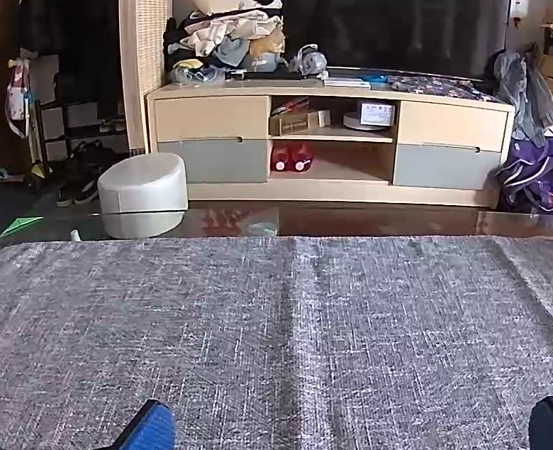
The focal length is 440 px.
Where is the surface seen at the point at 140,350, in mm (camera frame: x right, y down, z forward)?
(-144, 124, 425)

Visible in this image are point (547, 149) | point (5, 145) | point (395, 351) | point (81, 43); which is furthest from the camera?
point (5, 145)

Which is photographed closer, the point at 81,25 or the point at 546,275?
the point at 546,275

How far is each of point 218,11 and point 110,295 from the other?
160.1cm

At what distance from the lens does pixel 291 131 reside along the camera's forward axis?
1746 mm

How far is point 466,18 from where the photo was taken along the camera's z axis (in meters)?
1.789

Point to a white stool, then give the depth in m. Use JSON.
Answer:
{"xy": [142, 192], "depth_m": 1.357}

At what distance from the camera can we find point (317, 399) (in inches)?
14.02

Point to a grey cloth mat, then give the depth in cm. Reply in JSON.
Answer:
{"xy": [283, 334], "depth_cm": 44.1}

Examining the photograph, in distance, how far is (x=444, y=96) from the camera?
1.577 meters

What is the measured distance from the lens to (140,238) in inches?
26.64

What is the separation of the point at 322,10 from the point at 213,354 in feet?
5.930

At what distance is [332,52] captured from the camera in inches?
74.64

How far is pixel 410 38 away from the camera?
185.2cm

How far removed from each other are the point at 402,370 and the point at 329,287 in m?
0.156

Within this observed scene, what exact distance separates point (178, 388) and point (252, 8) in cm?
176.6

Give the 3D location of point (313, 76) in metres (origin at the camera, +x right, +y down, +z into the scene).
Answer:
(0.138, -0.640, 1.802)

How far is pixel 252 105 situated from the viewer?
5.478ft

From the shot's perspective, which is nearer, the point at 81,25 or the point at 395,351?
the point at 395,351
